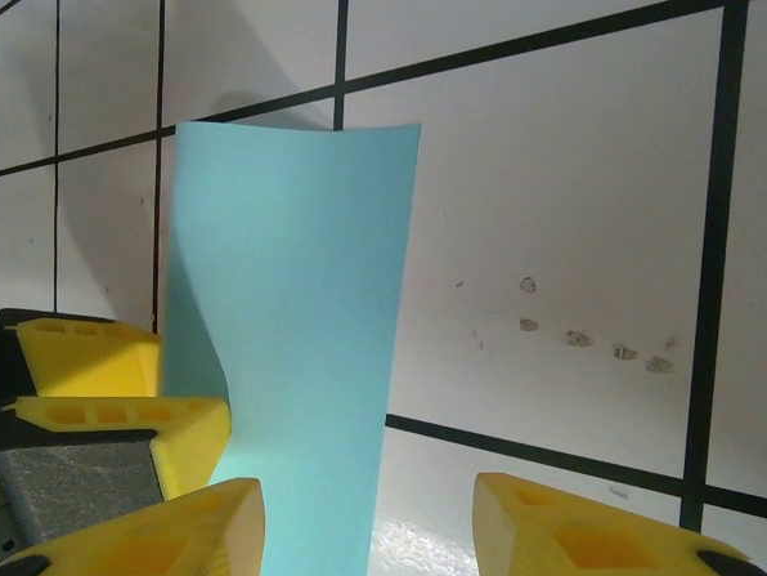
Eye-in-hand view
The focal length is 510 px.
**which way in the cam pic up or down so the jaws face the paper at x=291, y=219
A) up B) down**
A) up

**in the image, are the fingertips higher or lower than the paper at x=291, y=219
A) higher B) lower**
B) lower

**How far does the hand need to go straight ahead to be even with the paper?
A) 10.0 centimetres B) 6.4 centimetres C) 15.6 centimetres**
A) 10.0 centimetres

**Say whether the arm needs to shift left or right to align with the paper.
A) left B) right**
A) left

